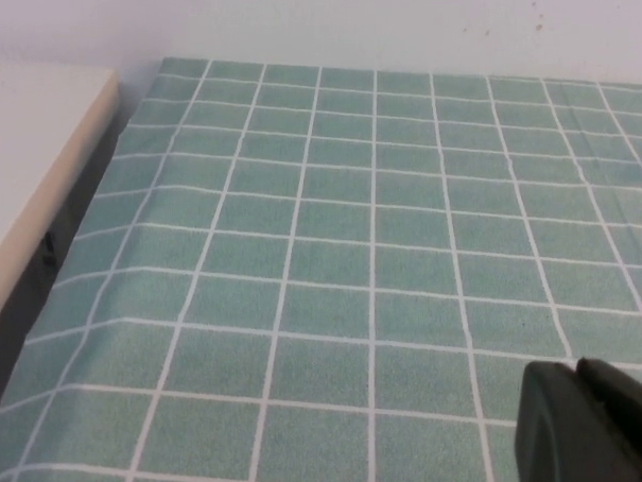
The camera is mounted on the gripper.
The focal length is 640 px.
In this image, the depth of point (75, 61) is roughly 0.59m.
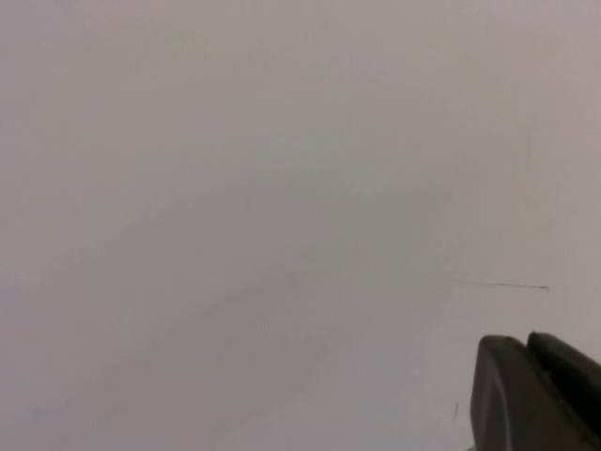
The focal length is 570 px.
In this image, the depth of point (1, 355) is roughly 0.36m.
